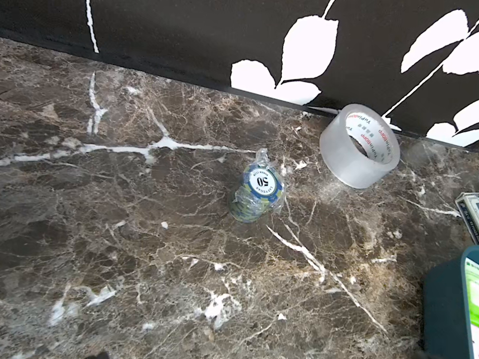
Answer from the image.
**gripper aperture needed for the translucent grey tape roll?
(A) 24.4 centimetres (B) 9.2 centimetres (C) 15.0 centimetres**
B

